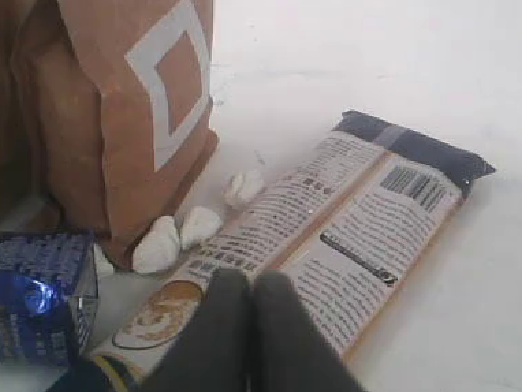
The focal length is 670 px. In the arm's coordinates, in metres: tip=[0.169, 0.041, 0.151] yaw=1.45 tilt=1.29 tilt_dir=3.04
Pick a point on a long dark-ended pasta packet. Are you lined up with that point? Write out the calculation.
Long dark-ended pasta packet: pixel (364, 204)
Where the gripper would land if lowered straight down: below the picture
Error right in the picture ≈ 0.056 m
Error up in the picture ≈ 0.193 m
Picture right, in the arm's axes = (cos(yaw), sin(yaw)) = (cos(1.45), sin(1.45)) = (0.121, 0.993)
Picture up, in the arm's axes = (-sin(yaw), cos(yaw)) = (-0.993, 0.121)
Move = error right * picture right + error up * picture up = 0.056 * (0.121, 0.993) + 0.193 * (-0.993, 0.121) = (-0.185, 0.079) m
Goal = tip + move = (0.169, 0.041) + (-0.185, 0.079) = (-0.016, 0.120) m
Length of the move = sqrt((-0.185)^2 + 0.079^2) = 0.201 m
Lined up (within 0.02 m)? 0.201 >= 0.02, so no
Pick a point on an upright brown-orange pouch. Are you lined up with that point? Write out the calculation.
Upright brown-orange pouch: pixel (125, 48)
Where the gripper would land if lowered straight down: below the picture
Error right in the picture ≈ -0.058 m
Error up in the picture ≈ 0.186 m
Picture right, in the arm's axes = (cos(yaw), sin(yaw)) = (cos(1.45), sin(1.45)) = (0.121, 0.993)
Picture up, in the arm's axes = (-sin(yaw), cos(yaw)) = (-0.993, 0.121)
Move = error right * picture right + error up * picture up = -0.058 * (0.121, 0.993) + 0.186 * (-0.993, 0.121) = (-0.192, -0.035) m
Goal = tip + move = (0.169, 0.041) + (-0.192, -0.035) = (-0.023, 0.006) m
Length of the move = sqrt((-0.192)^2 + (-0.035)^2) = 0.195 m
Lined up (within 0.02 m)? 0.195 >= 0.02, so no
